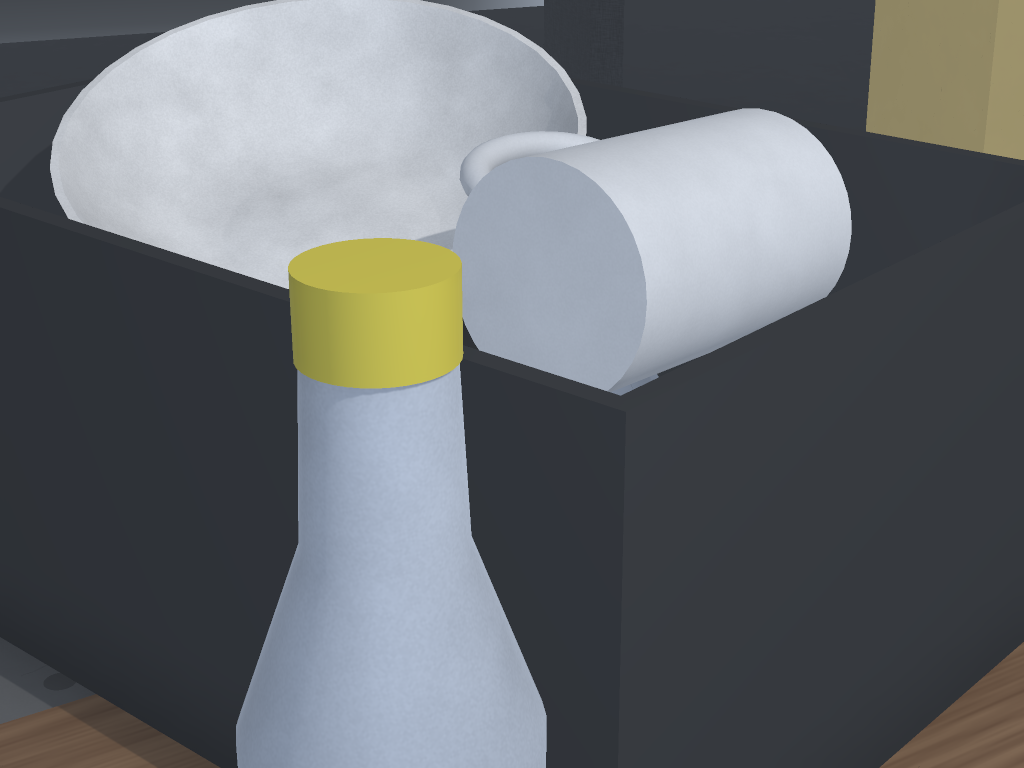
Judging by eye, the mug at <645, 242> is 478 millimetres from the camera.
Along the camera's viewing axis, the bowl at <300, 128> is 679 millimetres out.
Of the two, pixel <528, 672> and pixel <868, 665>, the one nearest the camera is pixel <528, 672>.
In camera coordinates, pixel <242, 454> has a depth of 496 millimetres.
